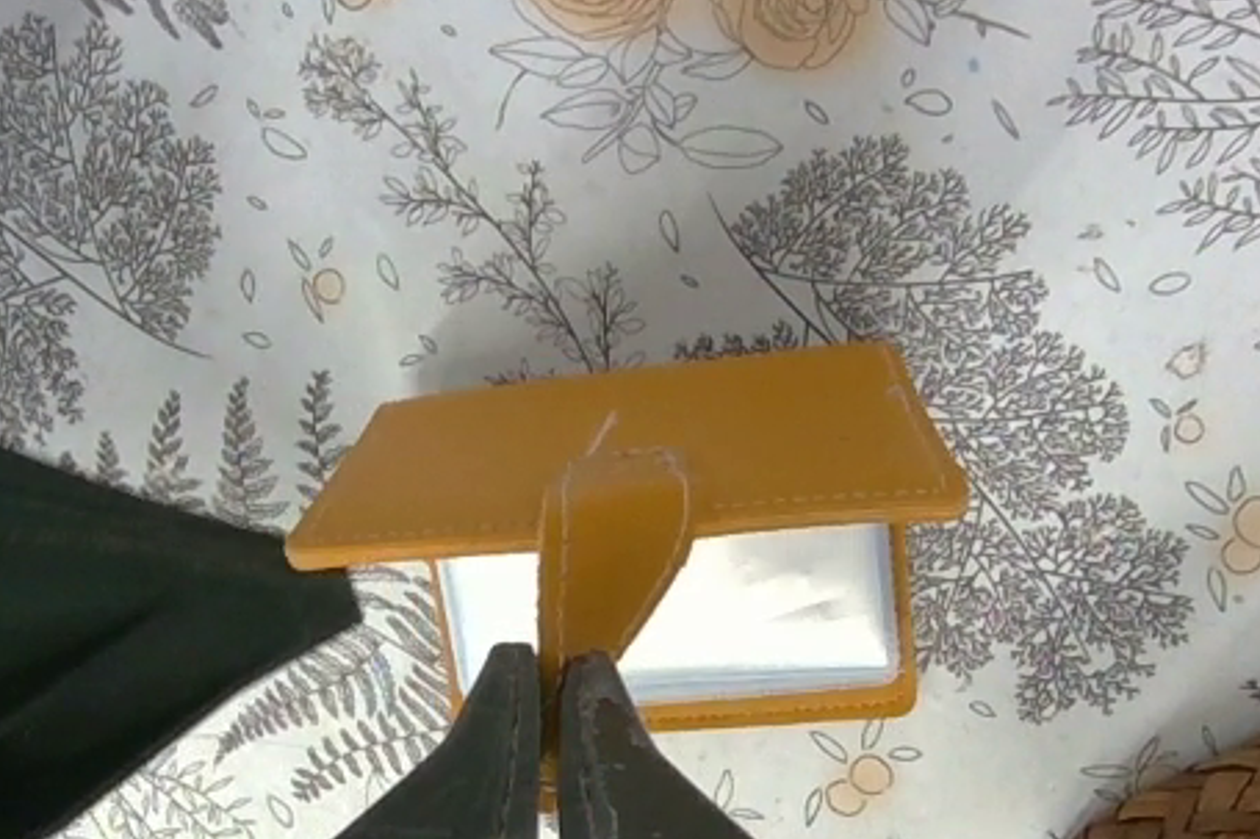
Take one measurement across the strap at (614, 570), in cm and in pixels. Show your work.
Physical size ~ 1.8 cm
Endpoints: (538, 570), (677, 570)
Size in pixels = 677 - 538 = 139 px
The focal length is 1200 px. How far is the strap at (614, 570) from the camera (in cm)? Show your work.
Distance from the camera = focal length * physical size / size in pixels = 1200 * 1.8 / 139 = 15.5 cm
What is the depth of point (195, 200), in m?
0.27
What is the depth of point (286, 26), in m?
0.26
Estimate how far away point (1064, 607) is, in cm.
25.3
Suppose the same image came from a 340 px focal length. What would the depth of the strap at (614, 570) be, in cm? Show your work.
Distance from the camera = focal length * physical size / size in pixels = 340 * 1.8 / 139 = 4.4 cm
